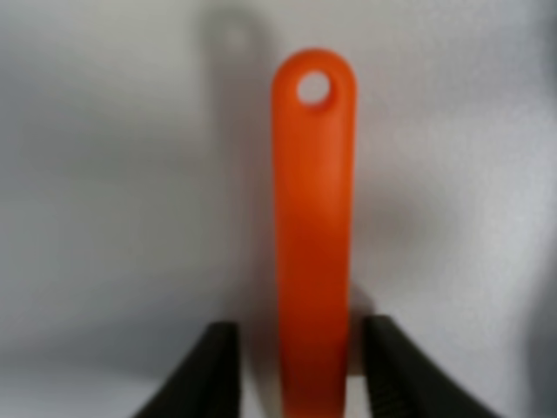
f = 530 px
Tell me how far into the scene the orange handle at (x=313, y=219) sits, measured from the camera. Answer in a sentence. Seen from the camera, the orange handle at (x=313, y=219) lies at a depth of 95 millimeters.
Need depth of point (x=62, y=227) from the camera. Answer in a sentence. In this image, the depth of point (x=62, y=227) is roughly 112 millimeters.
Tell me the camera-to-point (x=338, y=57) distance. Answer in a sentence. From the lens, point (x=338, y=57) is about 88 millimeters away.
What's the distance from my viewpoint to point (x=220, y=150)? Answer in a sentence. The camera is separated from point (x=220, y=150) by 108 millimeters.
